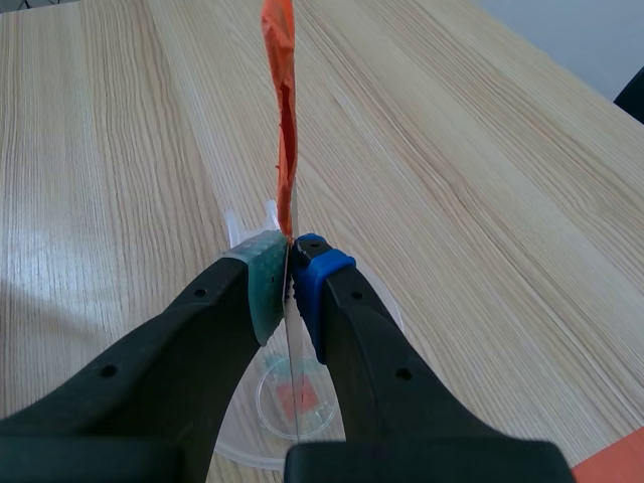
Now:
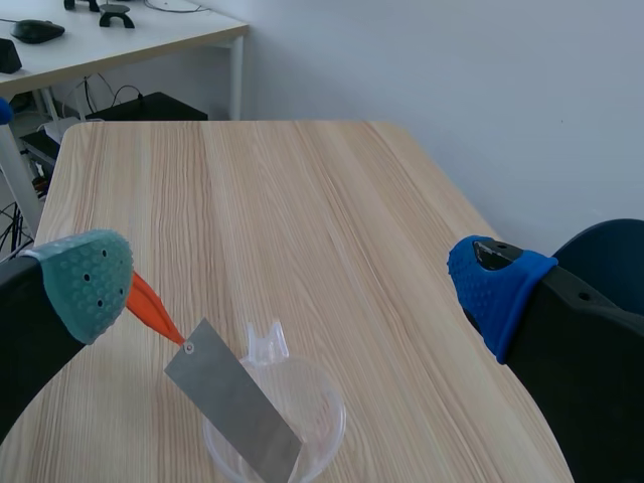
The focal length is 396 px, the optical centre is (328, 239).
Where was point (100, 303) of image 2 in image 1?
on the gripper
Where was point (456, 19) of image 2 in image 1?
out of view
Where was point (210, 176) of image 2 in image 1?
[166, 53]
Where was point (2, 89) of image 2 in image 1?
out of view
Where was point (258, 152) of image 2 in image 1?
[223, 14]
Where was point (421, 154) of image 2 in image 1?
out of view
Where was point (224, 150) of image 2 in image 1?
[179, 19]
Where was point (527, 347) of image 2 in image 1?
on the gripper
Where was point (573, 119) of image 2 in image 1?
out of view
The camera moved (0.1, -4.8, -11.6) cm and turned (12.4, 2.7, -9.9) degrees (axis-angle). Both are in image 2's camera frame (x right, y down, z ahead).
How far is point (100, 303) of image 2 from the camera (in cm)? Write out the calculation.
Same point in image 1: it moves with the camera, so can't triangulate
Depth: about 9.3 cm
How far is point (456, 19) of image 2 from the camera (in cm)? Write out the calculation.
Same point in image 1: out of view, so can't triangulate
Depth: about 77.6 cm
